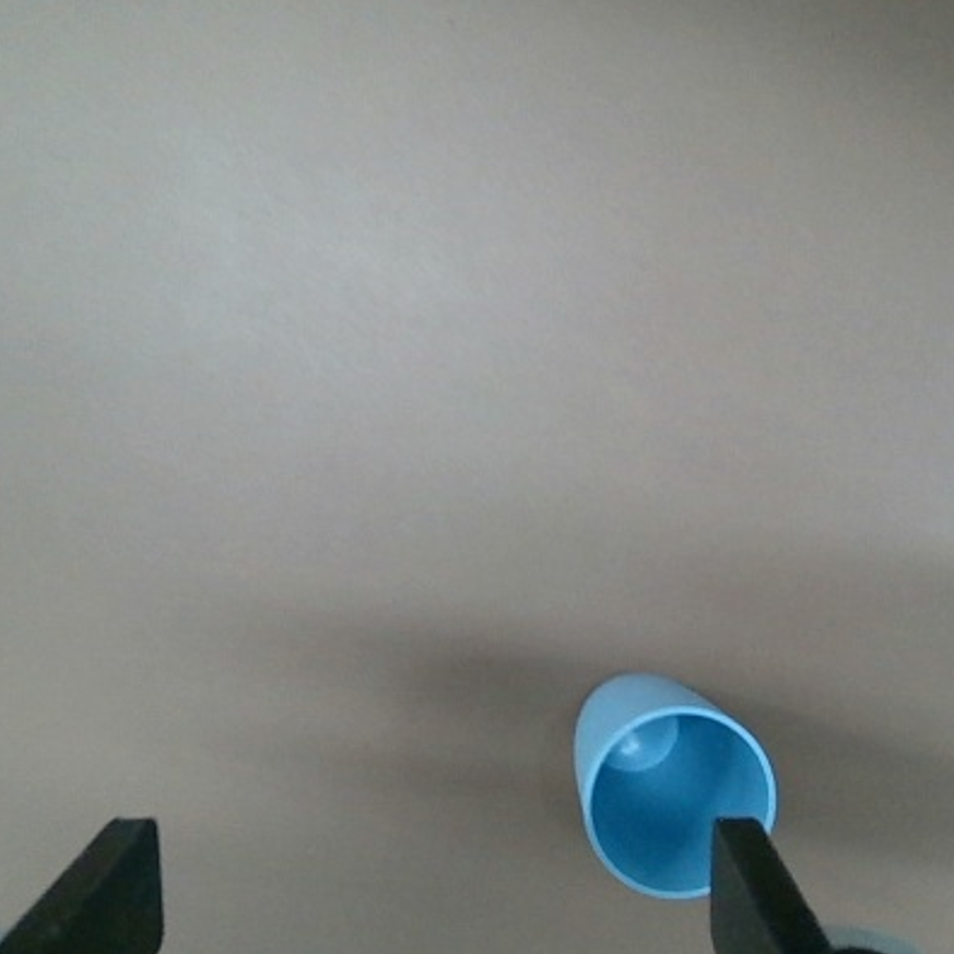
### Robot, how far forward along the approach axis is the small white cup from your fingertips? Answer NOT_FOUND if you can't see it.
NOT_FOUND

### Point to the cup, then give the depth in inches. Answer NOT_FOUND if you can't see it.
(670, 788), 17.8 inches

